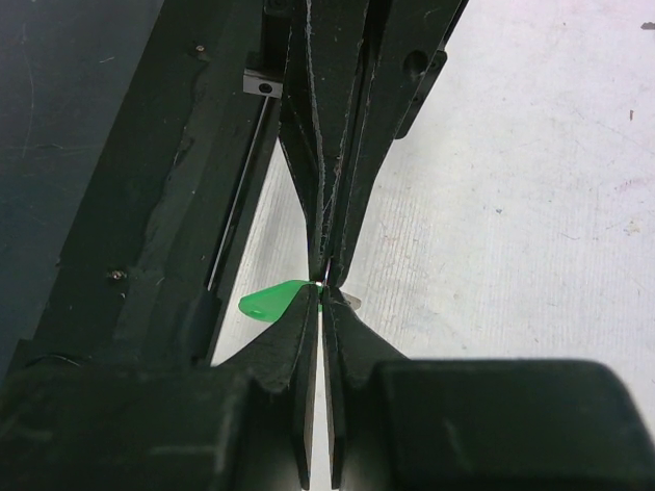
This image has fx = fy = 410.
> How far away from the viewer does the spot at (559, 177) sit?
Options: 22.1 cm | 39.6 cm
39.6 cm
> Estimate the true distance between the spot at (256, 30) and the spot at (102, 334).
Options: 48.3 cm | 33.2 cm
33.2 cm
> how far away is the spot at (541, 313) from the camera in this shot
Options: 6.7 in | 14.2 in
14.2 in
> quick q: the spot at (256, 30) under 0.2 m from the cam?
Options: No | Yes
No
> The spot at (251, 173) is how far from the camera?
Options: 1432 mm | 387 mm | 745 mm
387 mm
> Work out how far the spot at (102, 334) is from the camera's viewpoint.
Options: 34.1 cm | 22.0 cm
34.1 cm
